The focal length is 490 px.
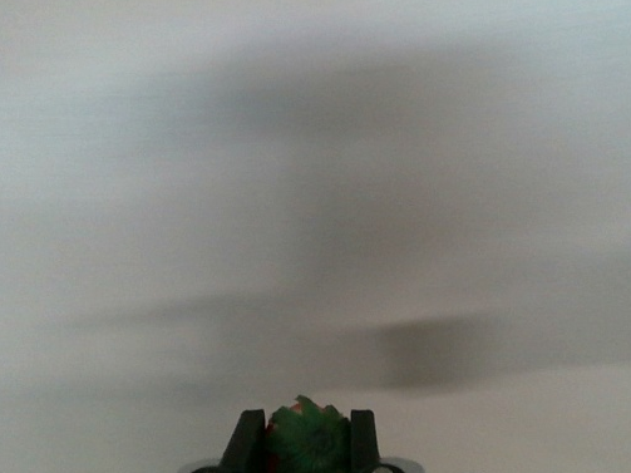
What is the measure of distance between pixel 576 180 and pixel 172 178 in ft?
0.486

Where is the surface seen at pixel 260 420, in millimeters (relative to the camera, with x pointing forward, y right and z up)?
(150, -17, -58)

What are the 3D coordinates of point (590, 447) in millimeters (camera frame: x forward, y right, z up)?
(192, 115, -88)

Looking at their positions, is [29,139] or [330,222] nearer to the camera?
[330,222]

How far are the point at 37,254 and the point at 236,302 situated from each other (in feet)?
0.319

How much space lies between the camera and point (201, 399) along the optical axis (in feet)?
0.765

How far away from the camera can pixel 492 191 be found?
0.166 m

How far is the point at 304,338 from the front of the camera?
0.206 meters

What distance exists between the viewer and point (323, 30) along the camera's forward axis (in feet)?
0.530

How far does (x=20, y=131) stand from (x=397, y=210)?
0.156 metres

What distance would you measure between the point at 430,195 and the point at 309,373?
0.315ft

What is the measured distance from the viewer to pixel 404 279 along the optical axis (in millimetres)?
185

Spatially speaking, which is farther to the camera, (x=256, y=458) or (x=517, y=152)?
(x=517, y=152)

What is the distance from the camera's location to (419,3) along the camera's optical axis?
153mm

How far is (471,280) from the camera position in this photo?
7.05 inches

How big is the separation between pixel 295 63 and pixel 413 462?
16.8 cm

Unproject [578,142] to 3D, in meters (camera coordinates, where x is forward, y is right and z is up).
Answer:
(0.154, 0.085, 0.030)

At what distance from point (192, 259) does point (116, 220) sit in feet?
0.120

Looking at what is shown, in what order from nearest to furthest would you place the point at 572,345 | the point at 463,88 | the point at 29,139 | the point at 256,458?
1. the point at 256,458
2. the point at 463,88
3. the point at 572,345
4. the point at 29,139

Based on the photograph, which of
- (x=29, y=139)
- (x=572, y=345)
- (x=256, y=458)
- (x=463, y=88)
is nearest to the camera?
(x=256, y=458)

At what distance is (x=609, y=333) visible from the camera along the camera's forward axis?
0.172 metres

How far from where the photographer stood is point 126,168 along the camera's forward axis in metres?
0.199
